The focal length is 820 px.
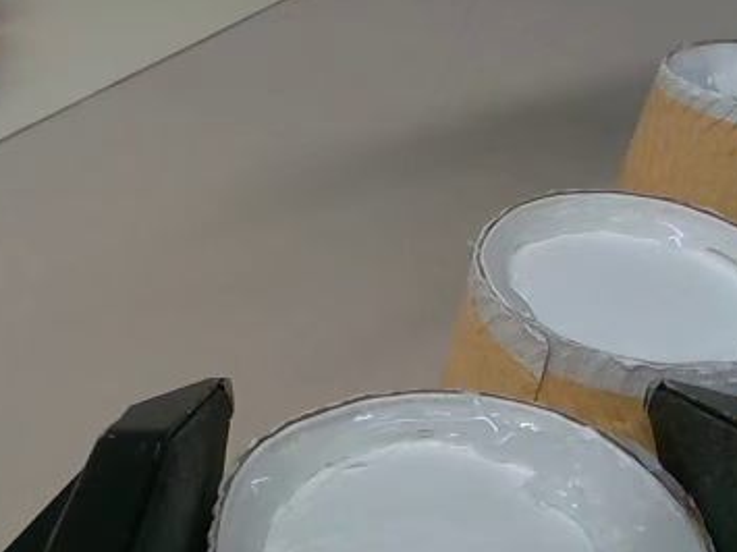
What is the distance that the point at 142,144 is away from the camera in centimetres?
34.5

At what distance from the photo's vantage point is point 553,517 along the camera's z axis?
0.082m

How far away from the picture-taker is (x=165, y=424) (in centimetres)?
8.2

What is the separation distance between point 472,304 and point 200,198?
198 mm

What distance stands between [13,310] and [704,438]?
0.702 feet

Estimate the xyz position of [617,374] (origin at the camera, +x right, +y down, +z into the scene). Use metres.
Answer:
(0.033, 0.013, 0.108)

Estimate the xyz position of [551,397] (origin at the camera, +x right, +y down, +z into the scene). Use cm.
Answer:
(2.6, 1.7, 11.4)

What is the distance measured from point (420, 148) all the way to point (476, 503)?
27.9 centimetres

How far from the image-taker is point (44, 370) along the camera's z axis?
0.224 meters

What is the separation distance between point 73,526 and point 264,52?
39.9 centimetres

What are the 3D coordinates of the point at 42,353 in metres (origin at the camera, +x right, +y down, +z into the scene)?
(-0.092, 0.022, 0.229)

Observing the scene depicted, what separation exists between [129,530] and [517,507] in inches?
1.56

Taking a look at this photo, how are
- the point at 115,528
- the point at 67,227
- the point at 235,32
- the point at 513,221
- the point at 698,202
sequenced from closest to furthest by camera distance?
the point at 115,528, the point at 513,221, the point at 698,202, the point at 67,227, the point at 235,32

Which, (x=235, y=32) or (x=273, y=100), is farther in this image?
(x=235, y=32)

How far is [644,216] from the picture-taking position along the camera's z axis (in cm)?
14.2

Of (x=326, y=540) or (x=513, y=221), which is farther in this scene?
(x=513, y=221)

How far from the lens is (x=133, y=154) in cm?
33.8

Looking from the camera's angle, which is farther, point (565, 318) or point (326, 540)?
point (565, 318)

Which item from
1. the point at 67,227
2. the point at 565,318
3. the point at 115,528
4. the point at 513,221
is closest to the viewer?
the point at 115,528

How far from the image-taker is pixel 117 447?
0.078m

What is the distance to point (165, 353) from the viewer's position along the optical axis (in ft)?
0.760

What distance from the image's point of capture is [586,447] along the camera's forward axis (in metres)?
0.088
